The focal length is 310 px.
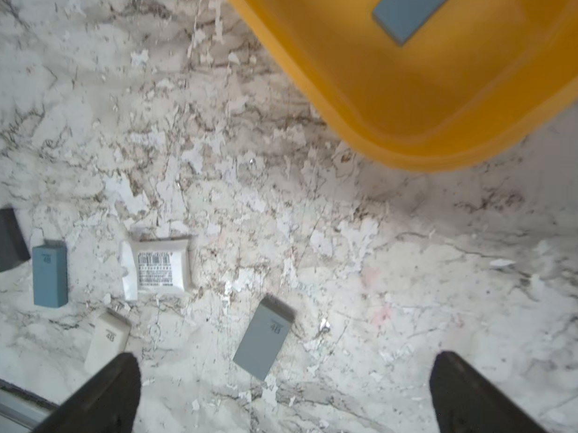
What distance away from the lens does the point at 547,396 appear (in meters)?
0.190

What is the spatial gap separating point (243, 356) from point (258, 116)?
0.496 ft

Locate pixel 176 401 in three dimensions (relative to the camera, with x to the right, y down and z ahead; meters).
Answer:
(-0.085, 0.130, 0.244)

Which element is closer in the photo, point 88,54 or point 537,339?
point 537,339

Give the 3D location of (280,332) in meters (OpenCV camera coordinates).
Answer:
(-0.006, 0.069, 0.209)

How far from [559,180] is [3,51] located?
0.399 metres

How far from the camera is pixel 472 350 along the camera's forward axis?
19.5 centimetres

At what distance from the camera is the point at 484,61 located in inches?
6.78

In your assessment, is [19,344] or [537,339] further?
[19,344]

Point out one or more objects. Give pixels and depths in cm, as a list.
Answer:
- grey eraser [264, 337]: 21.2 cm
- white wrapper [156, 270]: 22.2 cm
- white eraser [108, 340]: 23.8 cm

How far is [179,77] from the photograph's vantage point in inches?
8.34

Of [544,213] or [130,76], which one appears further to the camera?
[130,76]

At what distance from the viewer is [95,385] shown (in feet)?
0.265

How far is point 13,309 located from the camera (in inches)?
10.54

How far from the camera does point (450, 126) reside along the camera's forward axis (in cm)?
17.7

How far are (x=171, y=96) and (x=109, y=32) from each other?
0.224 feet

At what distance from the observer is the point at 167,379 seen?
243 millimetres

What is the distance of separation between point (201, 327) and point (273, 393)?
66 mm
